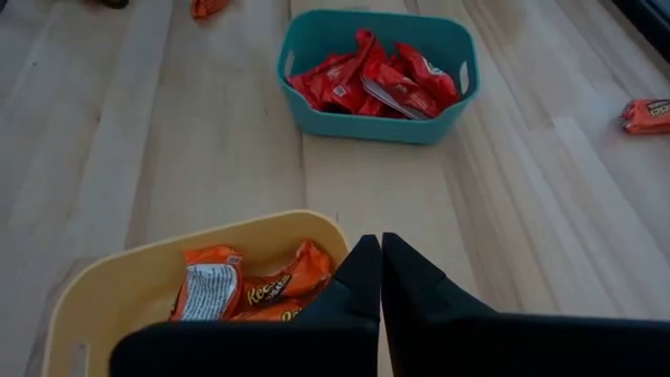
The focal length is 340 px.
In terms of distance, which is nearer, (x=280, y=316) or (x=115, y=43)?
(x=280, y=316)

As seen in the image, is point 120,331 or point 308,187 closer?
point 120,331

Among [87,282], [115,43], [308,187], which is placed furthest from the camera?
[115,43]

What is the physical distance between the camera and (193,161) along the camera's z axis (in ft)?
0.946

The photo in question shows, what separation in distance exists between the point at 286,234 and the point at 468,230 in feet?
0.455

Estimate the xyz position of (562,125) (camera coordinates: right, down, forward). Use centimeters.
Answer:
(20.6, -6.0, 31.1)

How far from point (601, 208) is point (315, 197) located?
227 mm

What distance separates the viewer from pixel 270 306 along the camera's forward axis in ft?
0.654

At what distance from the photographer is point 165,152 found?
0.293m

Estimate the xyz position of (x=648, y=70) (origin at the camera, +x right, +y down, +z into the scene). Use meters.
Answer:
(0.319, -0.124, 0.348)

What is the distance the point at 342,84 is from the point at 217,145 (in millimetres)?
122

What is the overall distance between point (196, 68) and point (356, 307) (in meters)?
0.353

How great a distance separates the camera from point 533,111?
0.319 m

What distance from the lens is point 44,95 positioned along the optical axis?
1.072 feet

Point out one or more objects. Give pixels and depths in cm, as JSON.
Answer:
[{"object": "teal tray", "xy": [313, 115], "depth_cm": 26.9}]

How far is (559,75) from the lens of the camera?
344mm

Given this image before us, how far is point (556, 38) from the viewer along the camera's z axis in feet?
1.226

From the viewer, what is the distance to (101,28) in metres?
0.379
